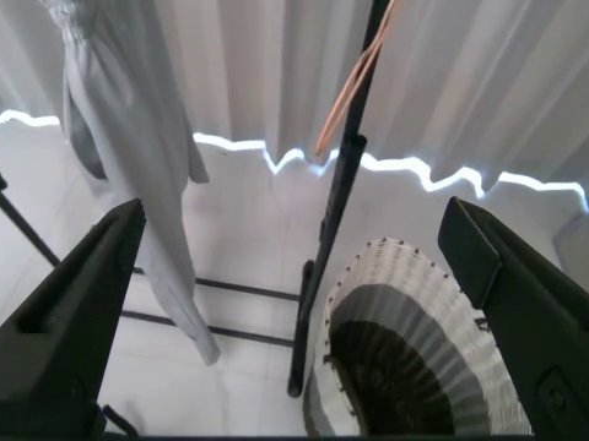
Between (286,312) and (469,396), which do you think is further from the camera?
(286,312)

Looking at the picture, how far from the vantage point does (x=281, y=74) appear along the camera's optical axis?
120.7 centimetres

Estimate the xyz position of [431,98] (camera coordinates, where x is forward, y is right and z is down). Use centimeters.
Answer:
(129.5, 42.9, -38.5)

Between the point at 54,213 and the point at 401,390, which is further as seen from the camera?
the point at 54,213

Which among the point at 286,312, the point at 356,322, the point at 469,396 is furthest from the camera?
the point at 286,312

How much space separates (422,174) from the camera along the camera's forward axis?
1.53 m

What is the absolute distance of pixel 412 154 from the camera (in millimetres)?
1506

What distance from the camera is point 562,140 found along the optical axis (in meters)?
1.34

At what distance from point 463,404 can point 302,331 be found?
438 millimetres

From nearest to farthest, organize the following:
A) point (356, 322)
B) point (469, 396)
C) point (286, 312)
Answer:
1. point (469, 396)
2. point (356, 322)
3. point (286, 312)

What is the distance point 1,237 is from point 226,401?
0.92 meters

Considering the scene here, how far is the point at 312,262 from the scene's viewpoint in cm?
126.2

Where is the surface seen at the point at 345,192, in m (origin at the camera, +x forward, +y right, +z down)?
(0.675, 0.084, -0.046)

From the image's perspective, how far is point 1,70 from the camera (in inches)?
52.92

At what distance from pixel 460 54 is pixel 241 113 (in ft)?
2.35

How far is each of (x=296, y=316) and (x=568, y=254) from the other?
0.91 m

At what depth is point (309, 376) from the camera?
1011 mm

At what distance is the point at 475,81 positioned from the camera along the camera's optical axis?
3.984 feet

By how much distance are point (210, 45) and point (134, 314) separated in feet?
2.79

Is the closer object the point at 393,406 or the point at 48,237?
the point at 393,406

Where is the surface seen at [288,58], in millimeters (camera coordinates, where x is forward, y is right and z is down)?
(1180, -17, -479)

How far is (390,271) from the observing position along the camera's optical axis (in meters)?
0.91

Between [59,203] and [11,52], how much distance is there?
21.11 inches
